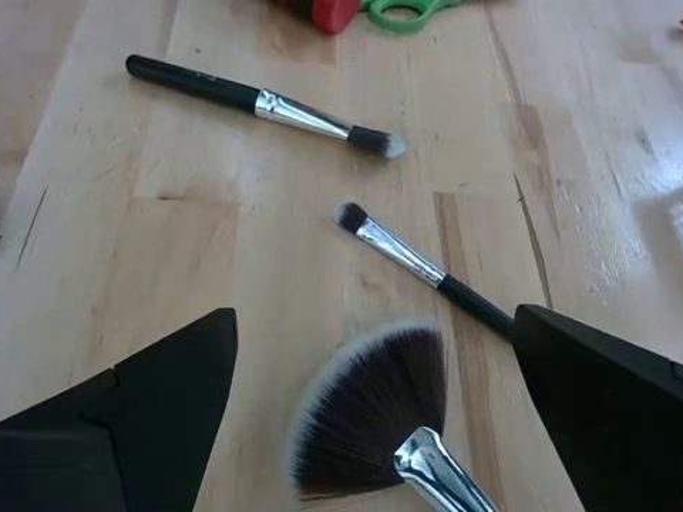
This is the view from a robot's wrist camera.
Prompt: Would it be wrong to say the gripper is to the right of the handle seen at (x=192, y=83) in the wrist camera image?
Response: No

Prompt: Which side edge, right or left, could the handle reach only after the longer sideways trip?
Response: Right

